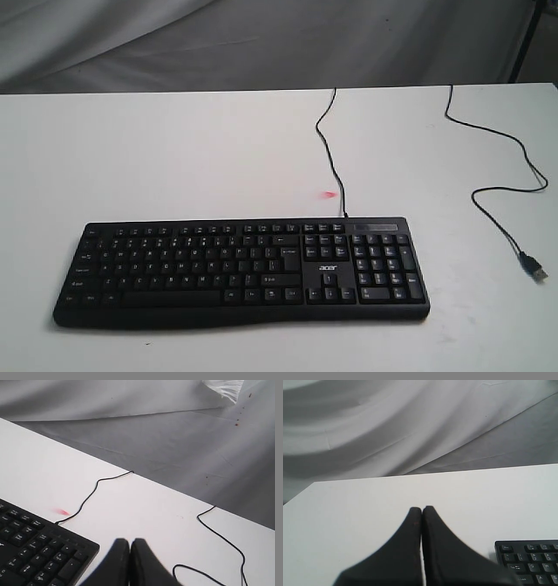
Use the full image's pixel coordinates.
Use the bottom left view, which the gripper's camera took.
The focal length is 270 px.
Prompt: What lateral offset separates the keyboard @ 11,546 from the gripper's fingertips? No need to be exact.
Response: left: 14 centimetres

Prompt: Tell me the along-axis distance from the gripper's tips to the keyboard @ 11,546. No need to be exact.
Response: approx. 20 centimetres

